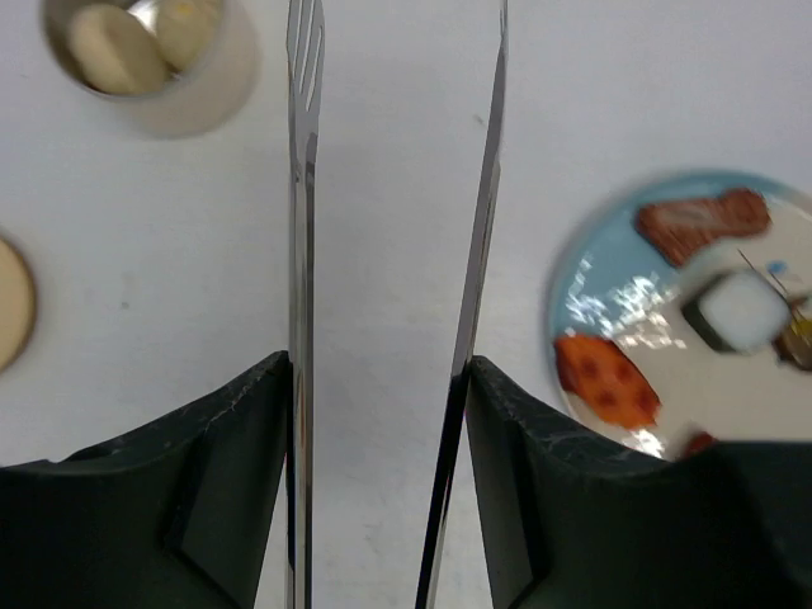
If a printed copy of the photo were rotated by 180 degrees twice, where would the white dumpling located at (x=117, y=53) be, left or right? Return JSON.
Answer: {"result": "left"}
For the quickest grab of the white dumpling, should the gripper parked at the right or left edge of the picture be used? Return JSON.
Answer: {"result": "left"}
